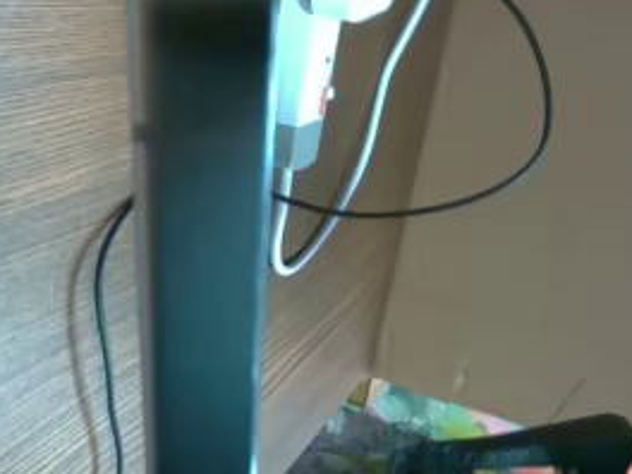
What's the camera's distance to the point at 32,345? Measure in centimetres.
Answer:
It's about 34.8 cm away.
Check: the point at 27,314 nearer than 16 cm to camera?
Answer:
No.
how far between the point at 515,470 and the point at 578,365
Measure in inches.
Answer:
Just about 26.3 in.
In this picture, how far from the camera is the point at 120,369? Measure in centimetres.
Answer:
Maybe 42.9 cm.
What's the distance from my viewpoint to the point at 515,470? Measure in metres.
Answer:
Close to 0.283 m.
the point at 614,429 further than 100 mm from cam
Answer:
Yes.
